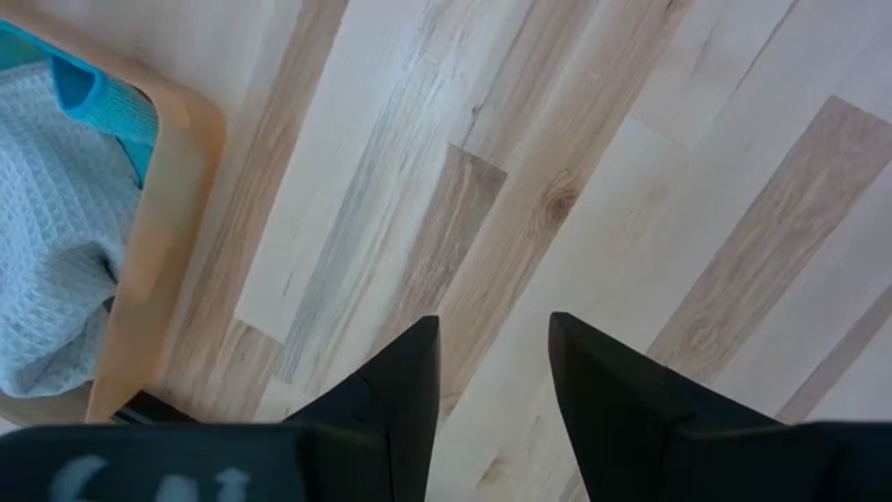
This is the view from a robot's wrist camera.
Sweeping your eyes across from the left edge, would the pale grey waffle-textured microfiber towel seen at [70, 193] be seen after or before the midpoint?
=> before
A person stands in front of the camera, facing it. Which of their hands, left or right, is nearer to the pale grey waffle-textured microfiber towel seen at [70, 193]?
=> right
